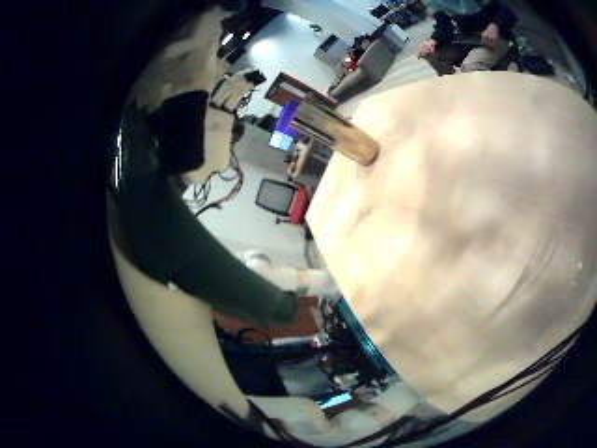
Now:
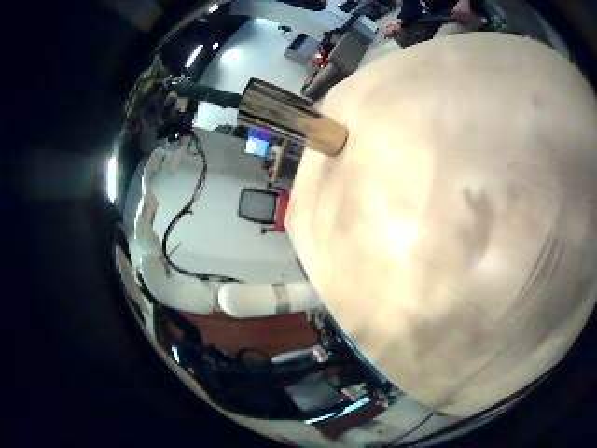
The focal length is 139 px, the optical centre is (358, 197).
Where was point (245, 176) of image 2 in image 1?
[267, 167]
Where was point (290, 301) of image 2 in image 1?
[309, 284]
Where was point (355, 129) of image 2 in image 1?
[386, 146]
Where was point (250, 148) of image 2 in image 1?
[275, 141]
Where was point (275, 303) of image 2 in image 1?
[295, 285]
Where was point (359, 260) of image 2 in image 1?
[379, 256]
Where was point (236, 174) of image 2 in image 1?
[258, 165]
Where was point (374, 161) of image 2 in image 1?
[401, 177]
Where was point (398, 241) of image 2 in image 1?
[413, 243]
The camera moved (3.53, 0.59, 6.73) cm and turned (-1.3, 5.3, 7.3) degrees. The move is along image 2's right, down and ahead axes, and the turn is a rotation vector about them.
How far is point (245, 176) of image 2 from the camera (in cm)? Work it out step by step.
Same point in image 1: (267, 167)
Lens distortion: too large to triangulate
Estimated depth ~ 184.3 cm
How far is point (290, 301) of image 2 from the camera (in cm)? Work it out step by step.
Same point in image 1: (309, 284)
Lens distortion: too large to triangulate
Estimated depth ~ 31.4 cm
